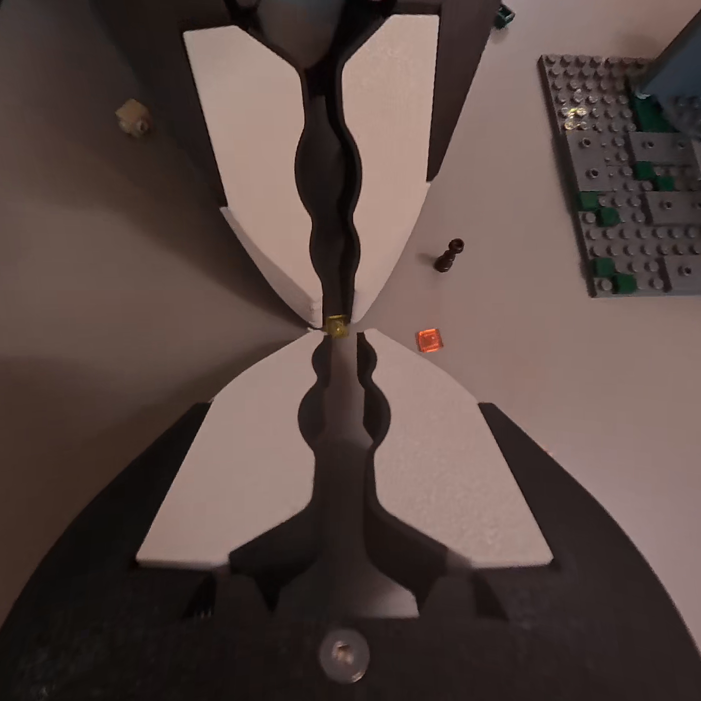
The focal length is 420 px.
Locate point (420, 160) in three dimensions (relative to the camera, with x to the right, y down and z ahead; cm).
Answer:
(2.1, -5.6, 12.6)

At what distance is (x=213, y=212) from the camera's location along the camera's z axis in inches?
6.73

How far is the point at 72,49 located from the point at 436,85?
0.556 feet

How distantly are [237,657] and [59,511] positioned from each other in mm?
122

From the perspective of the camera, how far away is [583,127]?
200mm

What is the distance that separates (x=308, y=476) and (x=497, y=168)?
0.18 m

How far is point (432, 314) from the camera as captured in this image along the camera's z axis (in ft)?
0.56

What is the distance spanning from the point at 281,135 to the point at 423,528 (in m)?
0.10

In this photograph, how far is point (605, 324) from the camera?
17.9cm

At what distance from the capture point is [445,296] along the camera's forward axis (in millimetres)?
174

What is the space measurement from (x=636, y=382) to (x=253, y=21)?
188 mm

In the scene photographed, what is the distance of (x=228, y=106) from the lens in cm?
10.9

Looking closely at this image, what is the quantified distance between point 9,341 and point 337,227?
130mm

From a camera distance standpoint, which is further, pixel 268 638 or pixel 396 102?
pixel 396 102

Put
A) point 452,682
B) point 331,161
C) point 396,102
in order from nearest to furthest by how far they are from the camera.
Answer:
point 452,682
point 396,102
point 331,161

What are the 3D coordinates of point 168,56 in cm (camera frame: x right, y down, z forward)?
(-4.4, -7.0, 10.1)

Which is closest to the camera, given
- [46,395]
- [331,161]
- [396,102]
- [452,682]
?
[452,682]

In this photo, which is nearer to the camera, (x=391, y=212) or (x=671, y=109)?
(x=391, y=212)

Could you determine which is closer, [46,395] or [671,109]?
[46,395]

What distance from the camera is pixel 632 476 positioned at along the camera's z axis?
6.39 inches

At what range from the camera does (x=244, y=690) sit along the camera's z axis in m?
0.04

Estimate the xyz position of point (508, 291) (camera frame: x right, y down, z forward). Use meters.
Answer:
(0.067, -0.025, 0.178)

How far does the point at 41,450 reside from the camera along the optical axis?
5.48 inches
